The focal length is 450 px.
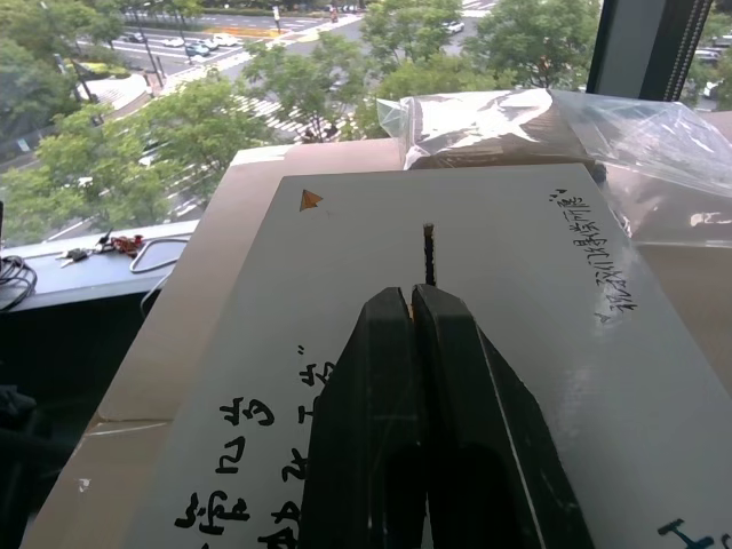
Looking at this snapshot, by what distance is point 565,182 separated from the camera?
0.548 feet

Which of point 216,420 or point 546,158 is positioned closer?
point 216,420

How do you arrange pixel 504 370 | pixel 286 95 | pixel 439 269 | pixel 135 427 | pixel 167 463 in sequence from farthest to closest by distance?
1. pixel 286 95
2. pixel 135 427
3. pixel 439 269
4. pixel 167 463
5. pixel 504 370

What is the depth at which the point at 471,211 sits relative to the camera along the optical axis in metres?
0.15

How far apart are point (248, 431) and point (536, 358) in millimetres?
71

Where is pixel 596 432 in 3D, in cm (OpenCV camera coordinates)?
(4.9, 3.3, 9.6)

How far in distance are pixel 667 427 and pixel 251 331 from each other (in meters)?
0.10

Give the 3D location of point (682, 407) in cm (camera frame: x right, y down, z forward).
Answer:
(6.9, 2.9, 9.8)

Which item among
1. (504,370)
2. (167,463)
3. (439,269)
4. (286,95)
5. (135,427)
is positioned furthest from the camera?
(286,95)

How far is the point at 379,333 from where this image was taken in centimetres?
7.3

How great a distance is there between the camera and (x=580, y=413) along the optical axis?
9.9 centimetres

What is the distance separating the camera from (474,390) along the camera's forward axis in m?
0.06

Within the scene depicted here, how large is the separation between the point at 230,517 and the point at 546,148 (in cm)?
27.3

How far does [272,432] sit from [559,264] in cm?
9.4

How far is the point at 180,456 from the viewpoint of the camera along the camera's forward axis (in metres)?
0.10

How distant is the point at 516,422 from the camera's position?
0.200 ft

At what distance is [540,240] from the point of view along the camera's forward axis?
0.14 metres

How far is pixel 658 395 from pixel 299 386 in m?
0.08

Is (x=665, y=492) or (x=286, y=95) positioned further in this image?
(x=286, y=95)

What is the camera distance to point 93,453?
8.00 inches

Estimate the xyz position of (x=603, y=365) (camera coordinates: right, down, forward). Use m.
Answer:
(0.057, 0.021, 0.108)

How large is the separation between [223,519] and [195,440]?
2.2 centimetres
